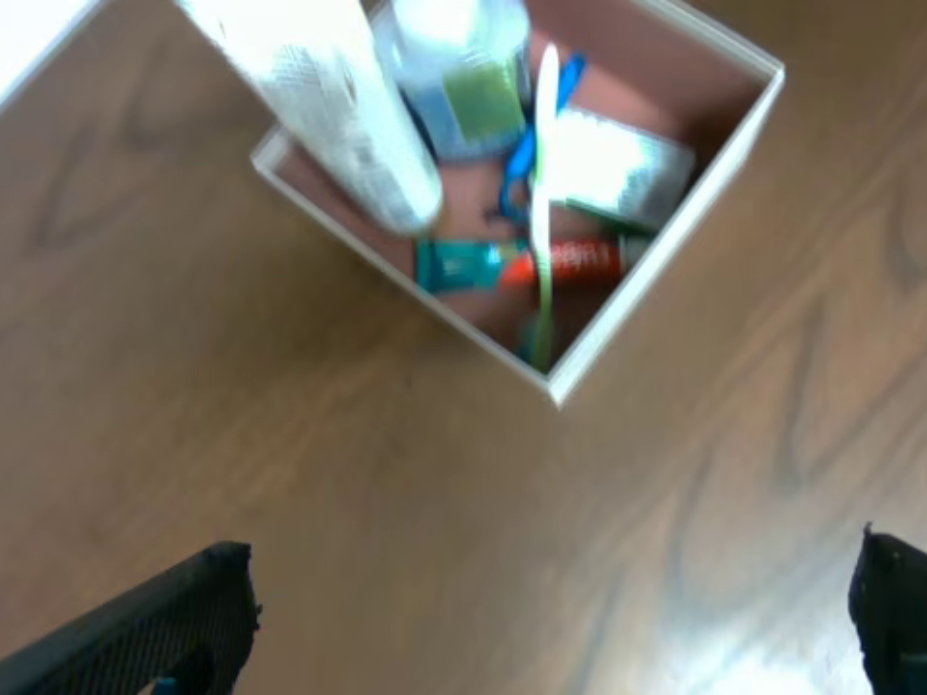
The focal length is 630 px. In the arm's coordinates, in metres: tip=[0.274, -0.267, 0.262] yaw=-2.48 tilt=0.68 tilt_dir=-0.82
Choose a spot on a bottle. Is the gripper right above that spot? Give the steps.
Bottle: at (296, 47)
Spot straight below the gripper: (572, 513)
Error right in the picture ≈ -0.095 m
Error up in the picture ≈ 0.168 m
Picture right, in the arm's axes = (cos(yaw), sin(yaw)) = (cos(-2.48), sin(-2.48)) = (-0.789, -0.614)
Picture up, in the arm's axes = (-sin(yaw), cos(yaw)) = (0.614, -0.789)
Move = error right · picture right + error up · picture up = -0.095 · (-0.789, -0.614) + 0.168 · (0.614, -0.789) = (0.178, -0.074) m
Goal = tip + move = (0.274, -0.267) + (0.178, -0.074) = (0.452, -0.341) m
Length of the move = √(0.178² + (-0.074)²) = 0.193 m
Lined up (within 0.02 m)? 0.193 ≥ 0.02, so no
